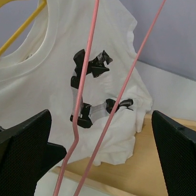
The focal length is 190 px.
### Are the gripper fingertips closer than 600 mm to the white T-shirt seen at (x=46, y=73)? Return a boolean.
True

